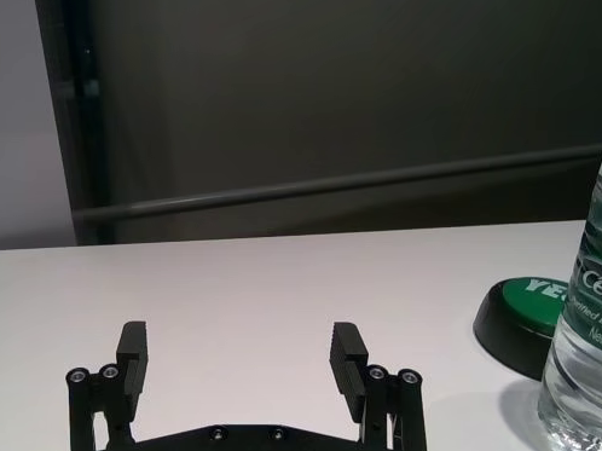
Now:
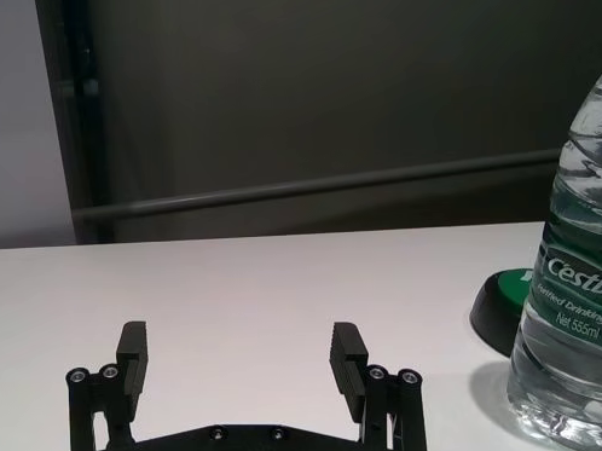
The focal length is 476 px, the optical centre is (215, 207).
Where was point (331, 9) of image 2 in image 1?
[334, 9]
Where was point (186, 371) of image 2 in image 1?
[185, 375]
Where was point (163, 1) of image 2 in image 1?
[164, 2]
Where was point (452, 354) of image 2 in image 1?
[455, 359]
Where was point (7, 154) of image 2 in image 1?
[8, 155]
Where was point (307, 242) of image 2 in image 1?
[309, 244]
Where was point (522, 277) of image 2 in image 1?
[528, 287]
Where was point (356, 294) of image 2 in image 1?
[357, 297]
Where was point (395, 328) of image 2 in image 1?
[397, 332]
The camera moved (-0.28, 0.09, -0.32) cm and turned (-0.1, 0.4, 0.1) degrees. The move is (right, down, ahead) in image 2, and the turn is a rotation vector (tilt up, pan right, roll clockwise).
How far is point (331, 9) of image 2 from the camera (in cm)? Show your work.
Match in image 1: (334, 9)
Lens distortion: small
Without the rotation = (334, 9) rotated by (0.1, -0.4, -0.1) degrees = (330, 8)
Shift in x = 330 - 331 = -1 px, too small to triangulate
Depth by eye ≈ 56.5 cm
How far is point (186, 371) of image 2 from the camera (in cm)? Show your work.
Match in image 1: (185, 375)
Lens distortion: small
Without the rotation = (185, 375) rotated by (0.1, -0.4, -0.1) degrees = (182, 374)
Shift in x = 182 - 186 = -4 px, too small to triangulate
Depth by eye ≈ 30.7 cm
